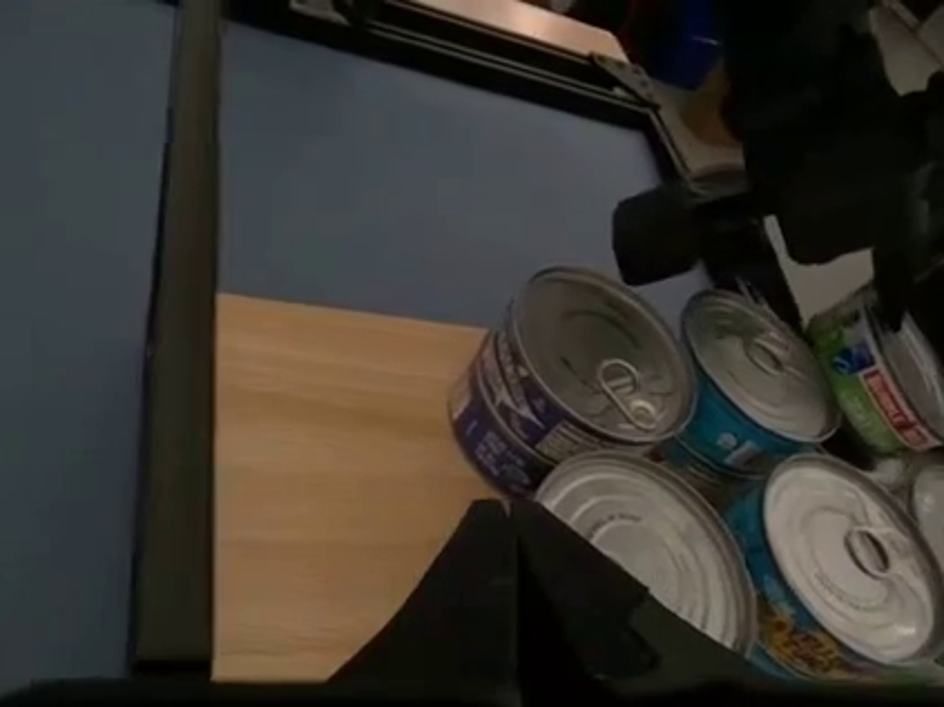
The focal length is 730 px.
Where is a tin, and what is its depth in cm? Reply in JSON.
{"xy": [873, 382], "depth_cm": 32.8}
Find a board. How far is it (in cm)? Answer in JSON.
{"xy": [313, 491], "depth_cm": 27.7}
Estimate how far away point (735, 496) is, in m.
0.309
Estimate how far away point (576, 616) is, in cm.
6.9
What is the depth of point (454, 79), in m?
0.579
